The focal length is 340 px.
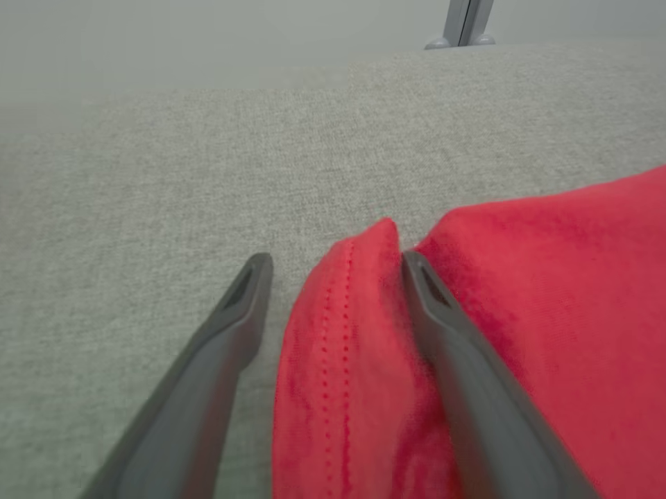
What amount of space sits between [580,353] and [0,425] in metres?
0.151

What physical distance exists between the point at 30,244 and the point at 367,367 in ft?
0.417

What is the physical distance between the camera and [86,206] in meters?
0.132

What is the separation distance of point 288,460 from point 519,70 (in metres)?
0.211

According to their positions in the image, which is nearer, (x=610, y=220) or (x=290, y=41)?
(x=610, y=220)

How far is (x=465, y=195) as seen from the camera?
4.78 inches

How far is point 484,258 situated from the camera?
0.099 metres

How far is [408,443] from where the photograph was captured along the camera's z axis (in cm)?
7.5

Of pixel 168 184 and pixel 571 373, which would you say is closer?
pixel 571 373

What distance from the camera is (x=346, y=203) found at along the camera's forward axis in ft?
0.404

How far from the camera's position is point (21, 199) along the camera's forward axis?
0.137 metres

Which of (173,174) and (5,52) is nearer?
(173,174)

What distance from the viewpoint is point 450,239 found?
105mm

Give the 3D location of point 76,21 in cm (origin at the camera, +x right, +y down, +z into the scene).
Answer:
(-31.1, -27.7, 39.9)

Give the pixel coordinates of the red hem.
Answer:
(347,346)

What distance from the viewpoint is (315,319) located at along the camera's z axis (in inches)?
3.45

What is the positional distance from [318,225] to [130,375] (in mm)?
69

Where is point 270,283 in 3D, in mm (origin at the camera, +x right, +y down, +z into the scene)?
(-18, 10, 99)
